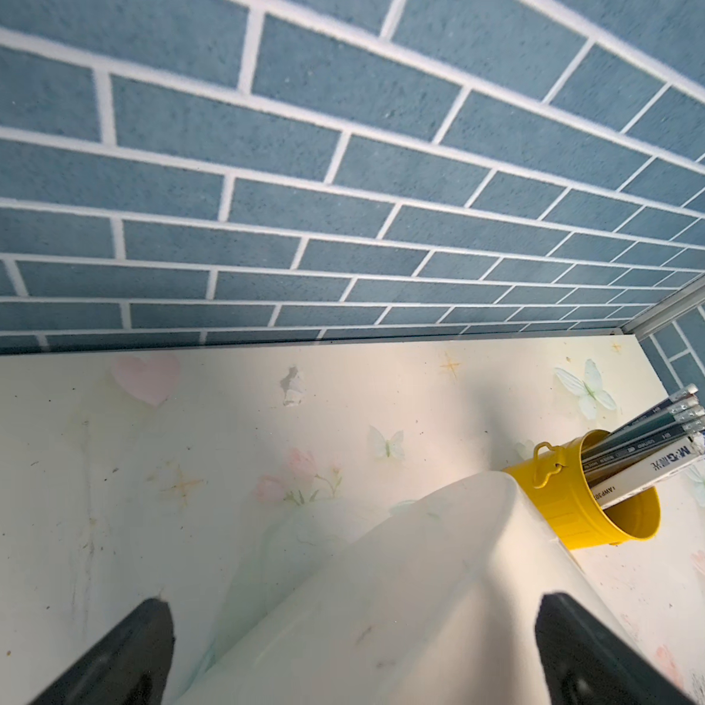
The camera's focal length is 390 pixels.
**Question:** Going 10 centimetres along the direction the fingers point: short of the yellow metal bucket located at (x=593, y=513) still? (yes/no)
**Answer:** yes

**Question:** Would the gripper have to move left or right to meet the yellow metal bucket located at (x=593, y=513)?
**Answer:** right

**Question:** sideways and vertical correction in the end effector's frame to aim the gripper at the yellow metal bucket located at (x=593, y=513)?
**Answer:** right 20.2 centimetres / down 15.9 centimetres

